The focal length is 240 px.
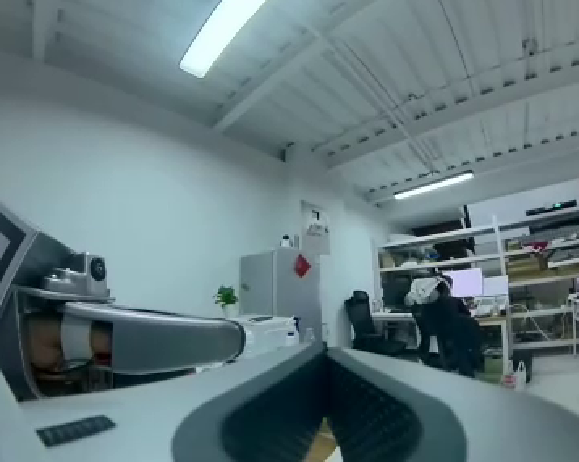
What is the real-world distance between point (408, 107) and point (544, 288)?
10.033 ft

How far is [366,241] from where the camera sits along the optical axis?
12.596 ft

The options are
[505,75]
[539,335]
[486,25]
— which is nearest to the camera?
[486,25]

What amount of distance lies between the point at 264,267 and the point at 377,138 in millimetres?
1922

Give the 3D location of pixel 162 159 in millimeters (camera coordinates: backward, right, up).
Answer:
(-1884, -1058, 584)

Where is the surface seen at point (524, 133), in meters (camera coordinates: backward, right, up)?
(-2.059, 2.896, 1.244)

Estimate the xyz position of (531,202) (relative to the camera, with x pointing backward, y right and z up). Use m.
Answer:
(-3.663, 5.124, 0.603)

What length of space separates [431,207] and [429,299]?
256.1 centimetres

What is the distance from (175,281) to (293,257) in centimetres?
93.8

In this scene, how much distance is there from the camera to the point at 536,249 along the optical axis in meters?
2.072

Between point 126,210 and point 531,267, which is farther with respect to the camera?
point 531,267

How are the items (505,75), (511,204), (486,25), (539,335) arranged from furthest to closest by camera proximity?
(511,204) → (539,335) → (505,75) → (486,25)

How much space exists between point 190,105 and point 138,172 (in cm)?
84.8

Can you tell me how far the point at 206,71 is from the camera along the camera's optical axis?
1.320 metres

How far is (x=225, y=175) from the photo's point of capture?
2.275 m

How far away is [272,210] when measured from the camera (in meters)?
2.576

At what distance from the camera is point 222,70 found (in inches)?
69.32

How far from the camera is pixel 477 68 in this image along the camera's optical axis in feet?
4.691

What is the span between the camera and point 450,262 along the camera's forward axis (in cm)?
286.1

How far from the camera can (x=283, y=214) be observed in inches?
104.53

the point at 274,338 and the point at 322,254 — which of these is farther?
the point at 322,254

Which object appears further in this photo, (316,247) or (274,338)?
(316,247)

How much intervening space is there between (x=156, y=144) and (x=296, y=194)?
4.732 feet
